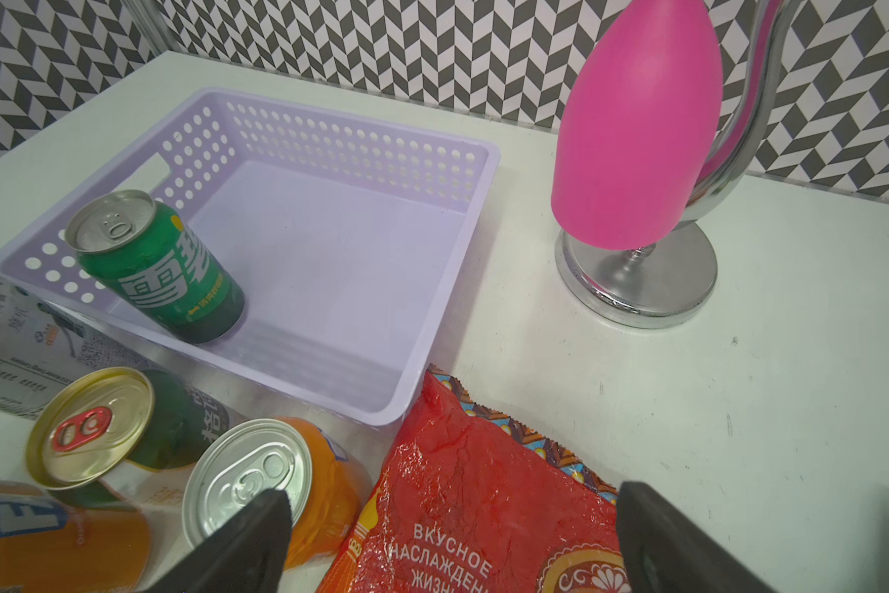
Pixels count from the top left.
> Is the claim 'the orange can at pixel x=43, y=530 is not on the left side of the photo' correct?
No.
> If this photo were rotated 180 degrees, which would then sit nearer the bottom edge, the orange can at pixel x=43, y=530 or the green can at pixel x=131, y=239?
The green can.
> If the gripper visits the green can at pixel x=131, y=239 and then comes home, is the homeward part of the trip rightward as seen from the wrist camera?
Yes.
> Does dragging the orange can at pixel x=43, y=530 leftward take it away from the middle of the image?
Yes.
